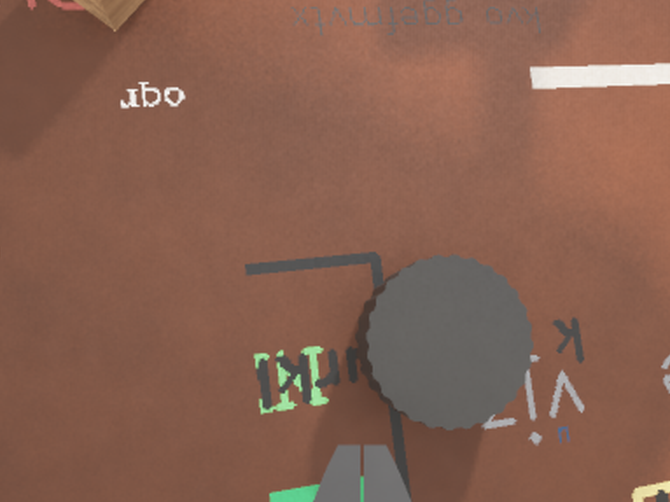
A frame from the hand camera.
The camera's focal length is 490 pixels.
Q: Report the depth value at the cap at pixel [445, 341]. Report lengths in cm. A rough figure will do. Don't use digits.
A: Fourteen centimetres
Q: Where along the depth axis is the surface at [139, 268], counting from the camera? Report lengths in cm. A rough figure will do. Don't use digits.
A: Fifteen centimetres
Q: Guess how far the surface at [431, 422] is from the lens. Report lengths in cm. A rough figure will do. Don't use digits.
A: Thirteen centimetres
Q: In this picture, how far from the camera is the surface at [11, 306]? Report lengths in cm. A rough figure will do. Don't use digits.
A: Fifteen centimetres
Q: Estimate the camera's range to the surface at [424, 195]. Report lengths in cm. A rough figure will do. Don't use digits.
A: Seventeen centimetres
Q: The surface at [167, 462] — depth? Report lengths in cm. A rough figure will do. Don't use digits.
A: Fourteen centimetres
